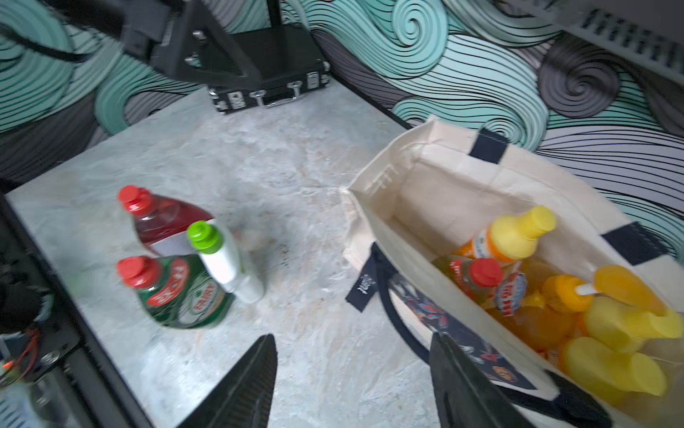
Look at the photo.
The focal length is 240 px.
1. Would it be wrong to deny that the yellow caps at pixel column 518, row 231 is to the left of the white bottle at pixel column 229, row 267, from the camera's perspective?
no
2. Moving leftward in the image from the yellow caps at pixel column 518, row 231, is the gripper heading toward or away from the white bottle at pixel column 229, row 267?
toward
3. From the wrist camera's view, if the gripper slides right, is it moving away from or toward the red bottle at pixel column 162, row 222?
away from
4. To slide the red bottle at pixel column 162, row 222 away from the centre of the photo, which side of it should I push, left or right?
right
